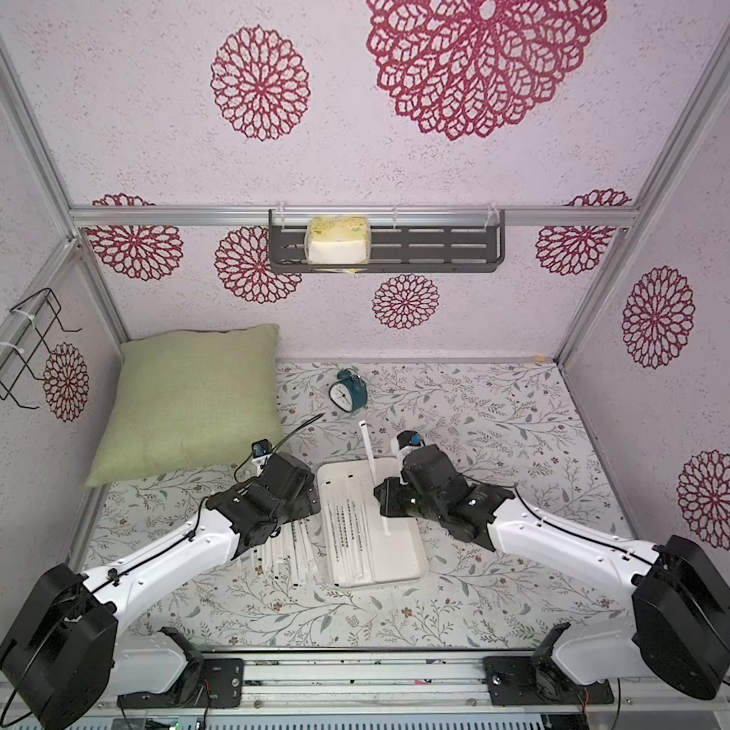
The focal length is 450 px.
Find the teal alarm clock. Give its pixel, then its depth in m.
(349, 392), 1.082 m
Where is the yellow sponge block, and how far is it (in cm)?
(342, 243), 92.4 cm
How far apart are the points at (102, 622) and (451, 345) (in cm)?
107.4
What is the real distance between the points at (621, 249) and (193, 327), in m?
1.029
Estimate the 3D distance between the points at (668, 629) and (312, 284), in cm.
92.6
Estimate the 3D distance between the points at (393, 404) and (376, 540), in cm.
37.0
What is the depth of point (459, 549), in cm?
90.7
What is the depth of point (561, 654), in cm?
63.2
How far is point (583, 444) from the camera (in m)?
1.079
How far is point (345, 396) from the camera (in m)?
1.105
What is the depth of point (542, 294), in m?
1.137
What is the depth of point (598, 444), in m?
1.130
